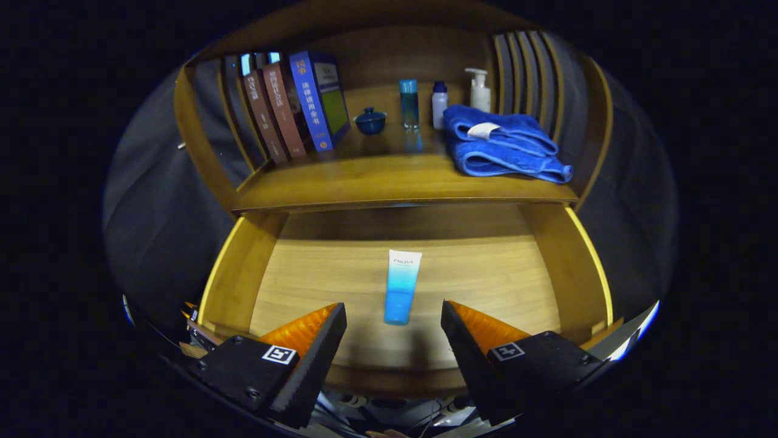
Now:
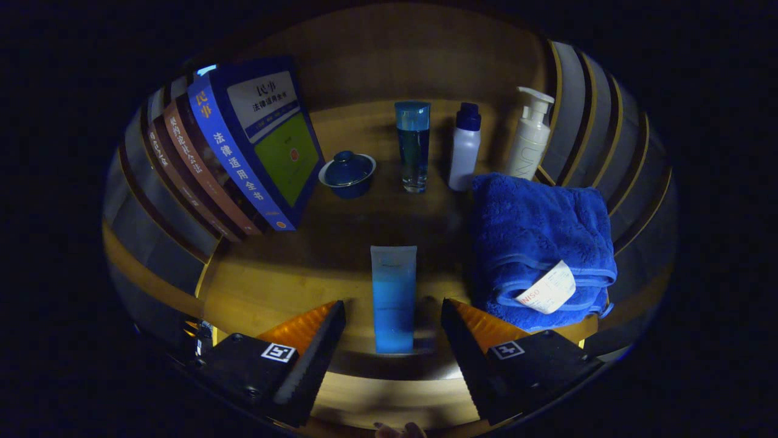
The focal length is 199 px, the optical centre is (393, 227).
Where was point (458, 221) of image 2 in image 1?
[438, 139]
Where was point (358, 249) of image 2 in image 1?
[376, 149]
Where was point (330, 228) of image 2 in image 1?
[358, 145]
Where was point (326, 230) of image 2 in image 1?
[355, 147]
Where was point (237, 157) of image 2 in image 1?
[313, 96]
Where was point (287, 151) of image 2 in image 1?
[333, 106]
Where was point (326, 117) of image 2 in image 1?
[354, 95]
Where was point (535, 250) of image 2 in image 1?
[470, 117]
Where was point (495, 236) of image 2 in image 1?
[448, 117]
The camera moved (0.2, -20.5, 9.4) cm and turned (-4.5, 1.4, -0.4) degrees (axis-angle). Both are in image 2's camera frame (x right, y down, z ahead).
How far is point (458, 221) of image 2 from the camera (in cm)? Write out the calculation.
In image 1: (438, 139)
Lens distortion: too large to triangulate
Depth ≈ 22.2 cm
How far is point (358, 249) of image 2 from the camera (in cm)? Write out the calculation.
In image 1: (376, 149)
Lens distortion: too large to triangulate
Depth ≈ 21.1 cm
